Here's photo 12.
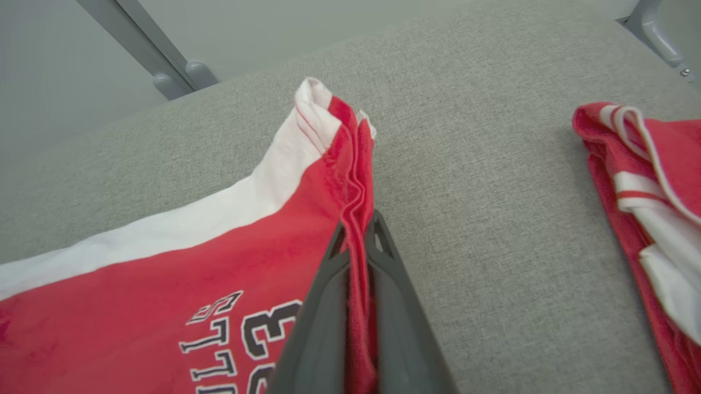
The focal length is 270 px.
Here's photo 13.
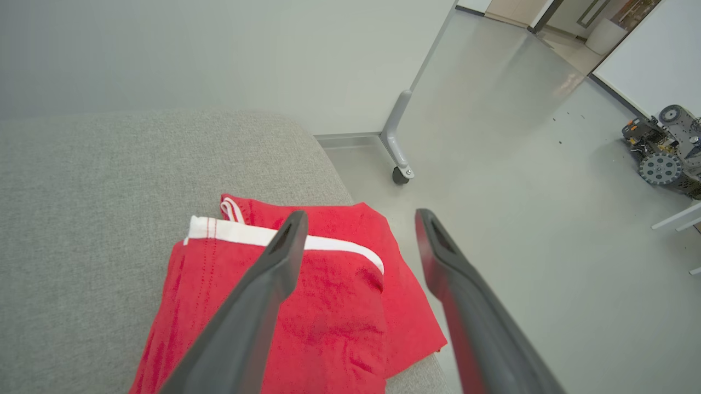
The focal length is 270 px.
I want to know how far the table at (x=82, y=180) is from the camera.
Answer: 23.0 cm
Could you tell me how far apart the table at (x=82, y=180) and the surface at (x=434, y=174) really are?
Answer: 98.9 cm
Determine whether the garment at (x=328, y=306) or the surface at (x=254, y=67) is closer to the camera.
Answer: the garment at (x=328, y=306)
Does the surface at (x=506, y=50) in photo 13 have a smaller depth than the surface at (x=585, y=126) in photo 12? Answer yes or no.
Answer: no
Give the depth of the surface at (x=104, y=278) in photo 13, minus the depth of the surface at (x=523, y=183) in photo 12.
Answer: 3.3 cm
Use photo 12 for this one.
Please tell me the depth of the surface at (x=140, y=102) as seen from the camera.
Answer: 54.1 cm
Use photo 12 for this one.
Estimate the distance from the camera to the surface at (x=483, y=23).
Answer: 23.7 cm
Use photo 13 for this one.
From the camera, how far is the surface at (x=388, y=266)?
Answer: 27.2 cm
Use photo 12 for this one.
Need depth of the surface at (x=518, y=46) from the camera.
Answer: 21.7 cm
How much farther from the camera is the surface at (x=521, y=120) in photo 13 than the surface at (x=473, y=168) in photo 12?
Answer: 138.1 cm
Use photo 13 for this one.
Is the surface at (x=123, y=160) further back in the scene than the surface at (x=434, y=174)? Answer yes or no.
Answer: no
